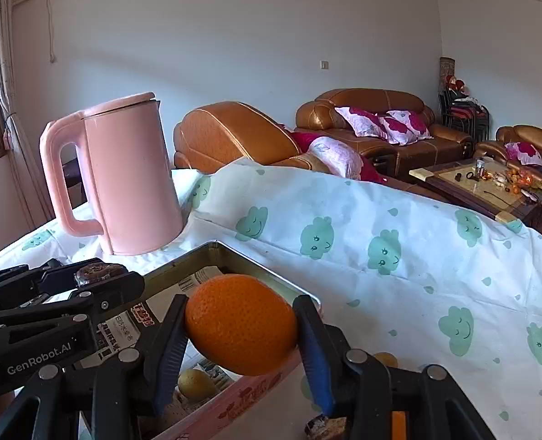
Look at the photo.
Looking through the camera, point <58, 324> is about 0.09 m away.
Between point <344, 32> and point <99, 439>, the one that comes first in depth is point <99, 439>.
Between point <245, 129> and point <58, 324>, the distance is 1.26 m.
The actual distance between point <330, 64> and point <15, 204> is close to 3.15 m.
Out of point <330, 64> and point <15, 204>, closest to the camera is point <15, 204>.
